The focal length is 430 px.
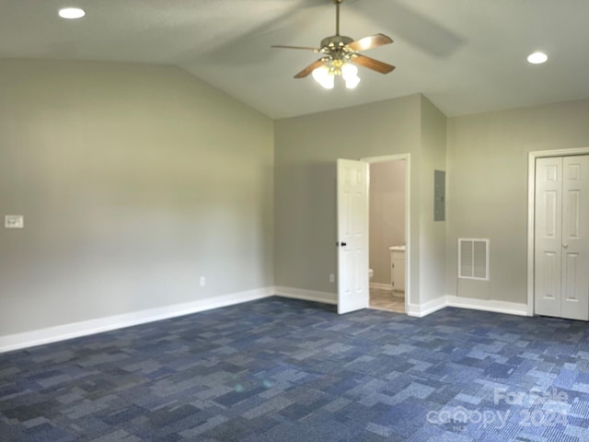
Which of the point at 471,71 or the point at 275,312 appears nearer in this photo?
the point at 471,71

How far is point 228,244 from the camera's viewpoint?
647 centimetres

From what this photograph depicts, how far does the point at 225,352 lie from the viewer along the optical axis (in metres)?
4.29

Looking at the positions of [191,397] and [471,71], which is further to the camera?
[471,71]

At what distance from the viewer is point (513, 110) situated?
5758 mm

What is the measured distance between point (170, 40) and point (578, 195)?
5.13m

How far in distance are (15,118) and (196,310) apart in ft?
10.3

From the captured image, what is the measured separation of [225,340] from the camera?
4.69m

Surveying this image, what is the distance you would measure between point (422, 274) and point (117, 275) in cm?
383

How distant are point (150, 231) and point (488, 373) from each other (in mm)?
4093

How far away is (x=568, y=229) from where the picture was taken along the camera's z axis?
17.9ft

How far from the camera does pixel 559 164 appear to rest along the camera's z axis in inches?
217

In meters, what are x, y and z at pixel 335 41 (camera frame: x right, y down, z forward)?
(0.32, -1.41, 3.44)

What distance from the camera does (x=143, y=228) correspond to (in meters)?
5.45

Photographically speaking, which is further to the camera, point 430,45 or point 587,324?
point 587,324

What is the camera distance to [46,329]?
4.62 meters

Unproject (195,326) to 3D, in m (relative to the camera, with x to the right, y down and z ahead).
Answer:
(-1.19, 1.27, 5.25)

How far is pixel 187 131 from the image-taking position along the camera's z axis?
5914 mm

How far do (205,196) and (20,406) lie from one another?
355cm

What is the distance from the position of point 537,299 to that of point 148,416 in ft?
16.4

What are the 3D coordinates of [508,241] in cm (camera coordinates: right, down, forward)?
(287, 28, 584)

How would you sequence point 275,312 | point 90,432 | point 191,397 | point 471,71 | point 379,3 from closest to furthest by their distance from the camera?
point 90,432, point 191,397, point 379,3, point 471,71, point 275,312

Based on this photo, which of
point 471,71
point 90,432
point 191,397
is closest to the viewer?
point 90,432
